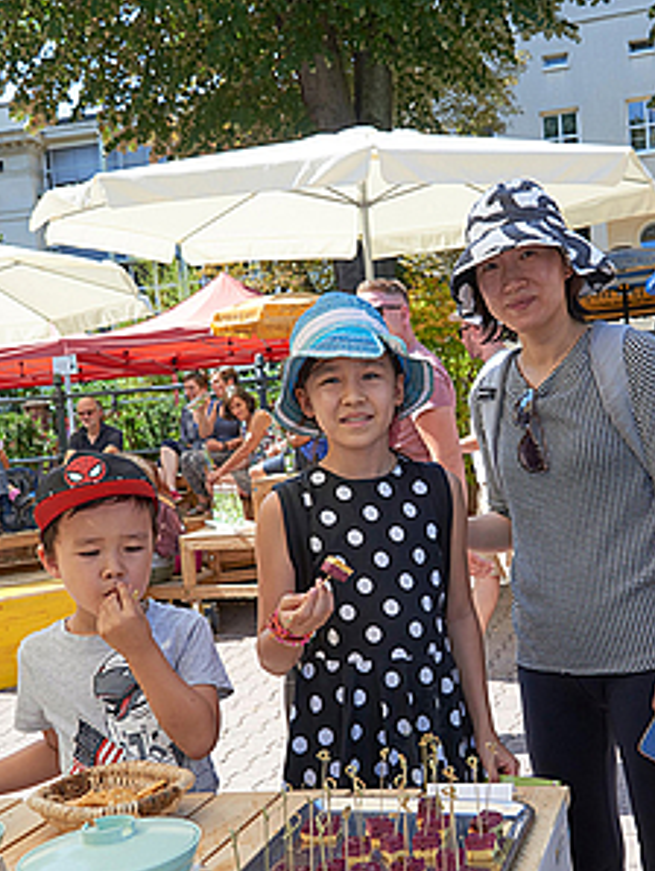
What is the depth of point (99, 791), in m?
1.88
